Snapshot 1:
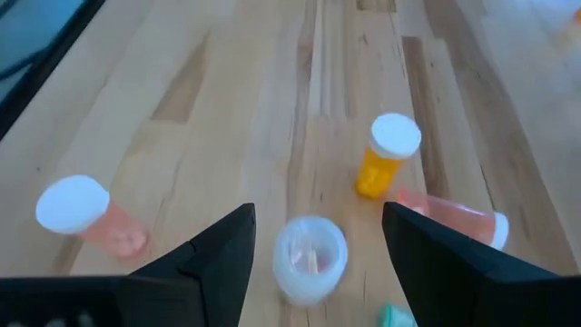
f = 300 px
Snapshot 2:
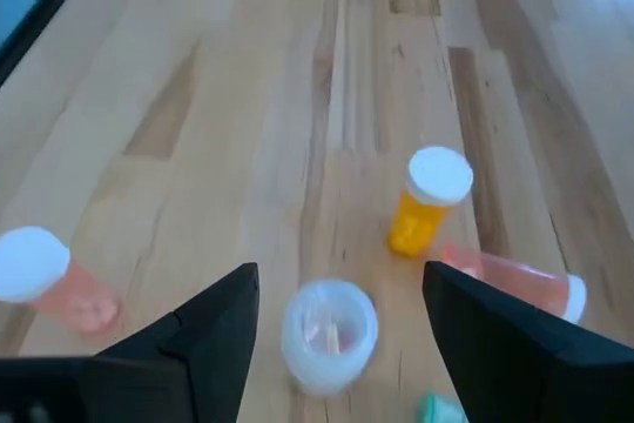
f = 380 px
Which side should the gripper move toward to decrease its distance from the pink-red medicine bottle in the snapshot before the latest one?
left
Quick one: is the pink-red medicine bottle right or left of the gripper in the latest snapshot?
left
